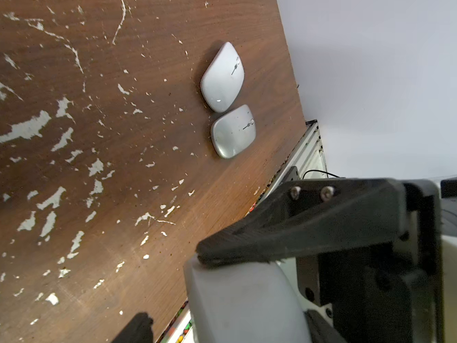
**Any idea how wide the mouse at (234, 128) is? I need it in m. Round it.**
0.06

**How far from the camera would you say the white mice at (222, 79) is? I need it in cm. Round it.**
32

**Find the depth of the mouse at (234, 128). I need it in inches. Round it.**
13

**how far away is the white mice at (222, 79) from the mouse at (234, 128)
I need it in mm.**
63

